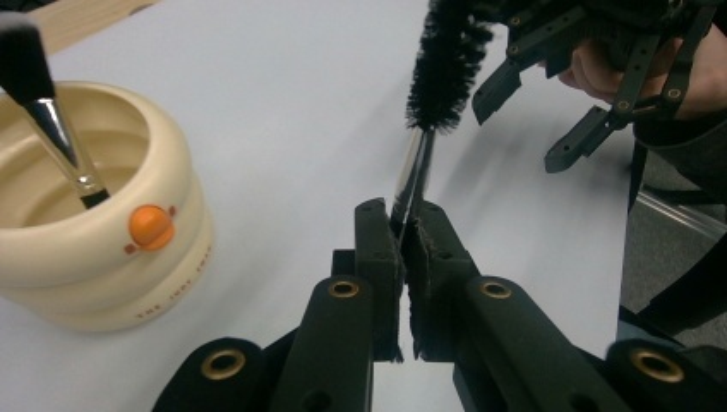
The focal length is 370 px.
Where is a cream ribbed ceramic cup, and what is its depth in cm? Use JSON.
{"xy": [102, 263], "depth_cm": 14.9}
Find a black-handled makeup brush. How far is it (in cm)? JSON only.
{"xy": [26, 81], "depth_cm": 15.7}
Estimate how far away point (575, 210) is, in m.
0.33
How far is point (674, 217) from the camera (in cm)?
131.2
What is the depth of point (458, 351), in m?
0.08
